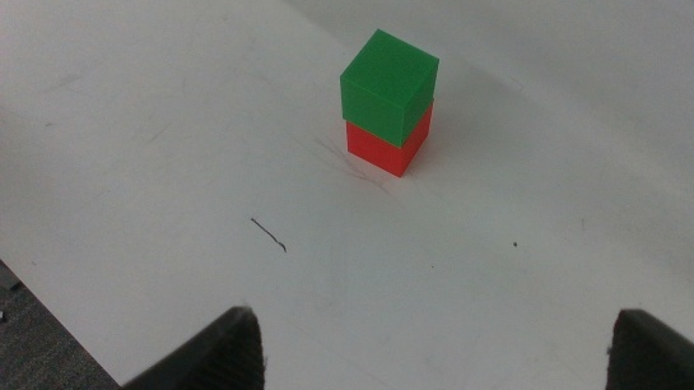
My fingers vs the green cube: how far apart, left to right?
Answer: 0.8 inches left.
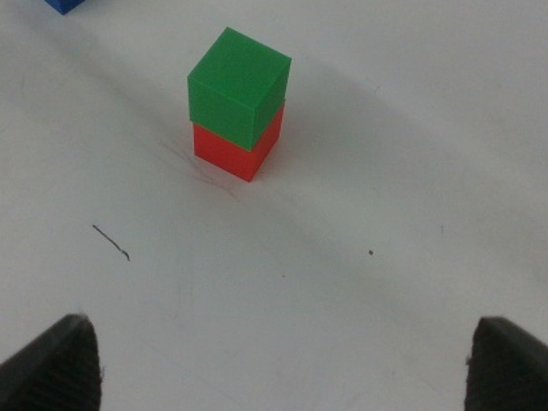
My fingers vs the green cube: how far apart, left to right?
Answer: 0.7 inches left.
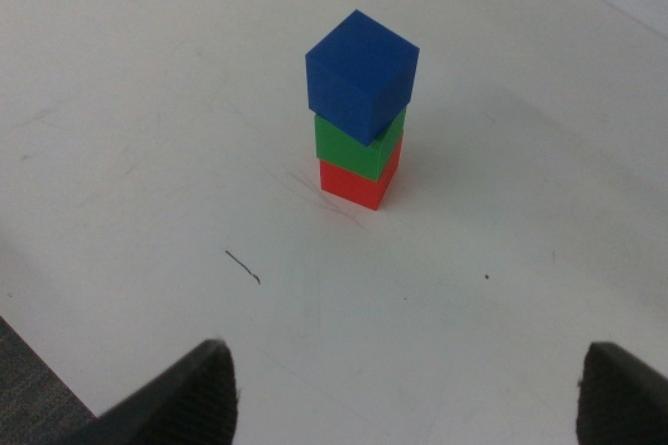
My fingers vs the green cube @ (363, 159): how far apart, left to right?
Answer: 0.7 inches left.
